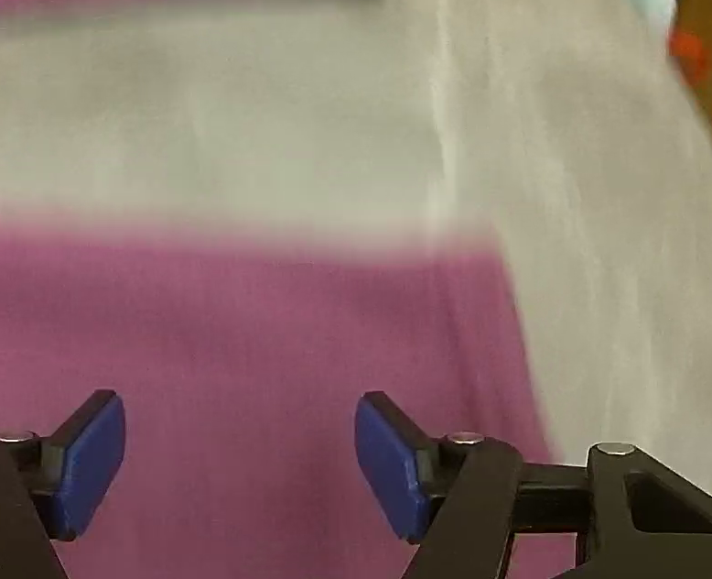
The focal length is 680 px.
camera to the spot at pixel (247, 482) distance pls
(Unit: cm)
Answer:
16.0
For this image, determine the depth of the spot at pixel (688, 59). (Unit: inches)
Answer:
40.2
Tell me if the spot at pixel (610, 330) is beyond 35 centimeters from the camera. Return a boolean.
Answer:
false
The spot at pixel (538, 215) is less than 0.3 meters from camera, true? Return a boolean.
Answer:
true
